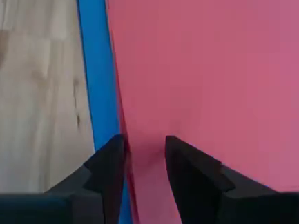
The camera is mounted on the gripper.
So is the spot at <218, 177> further from the camera than 0.1 m, would you say? True or false? False
So is the blue strip at <94, 69> further from the camera than 0.2 m, would you say? True or false? False
So is the spot at <237, 16> further from the camera than 0.2 m, would you say? True or false? False
So is the spot at <251, 140> further from the camera than 0.24 m, would you say? True or false? False
So is the spot at <113, 63> further from the camera than 0.2 m, would you say? True or false? False
